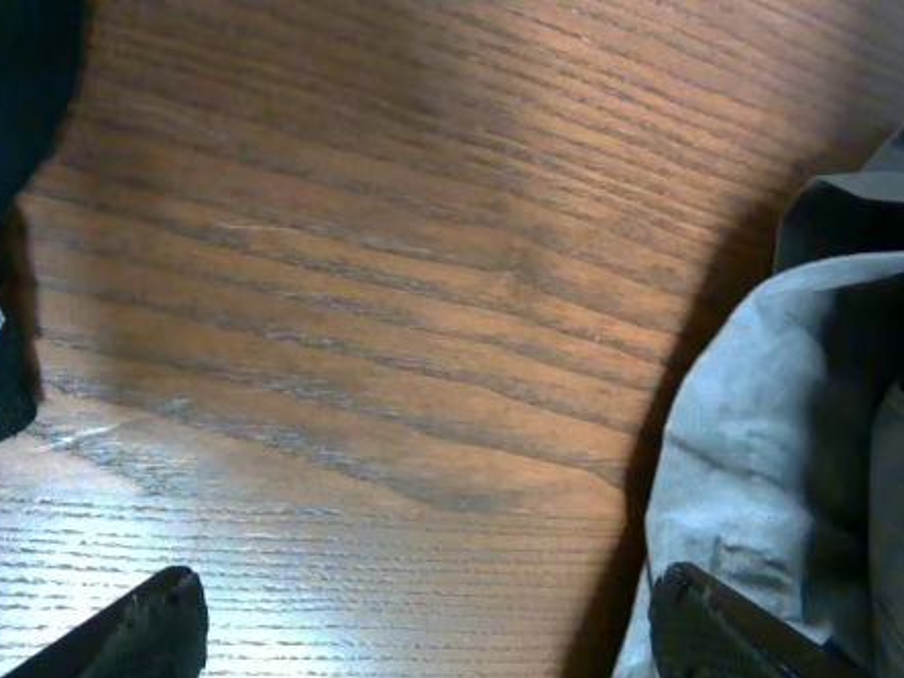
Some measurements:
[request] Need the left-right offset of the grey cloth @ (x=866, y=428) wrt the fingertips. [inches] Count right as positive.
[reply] +6
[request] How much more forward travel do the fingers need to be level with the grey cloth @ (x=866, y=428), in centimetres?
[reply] 11
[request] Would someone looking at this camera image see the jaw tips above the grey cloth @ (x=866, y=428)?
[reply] no
